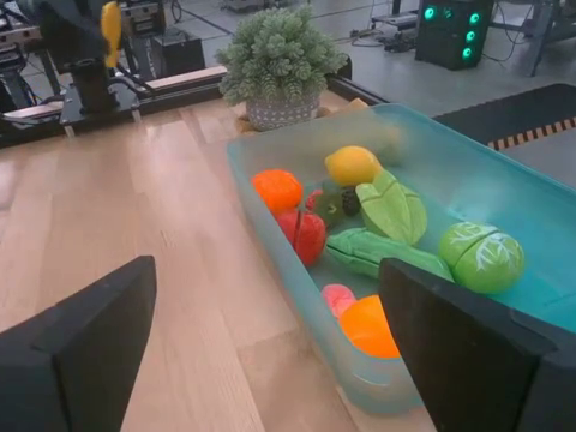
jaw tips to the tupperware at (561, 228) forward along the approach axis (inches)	6
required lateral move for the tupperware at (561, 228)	right
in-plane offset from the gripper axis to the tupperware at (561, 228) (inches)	right: 8, then down: 2
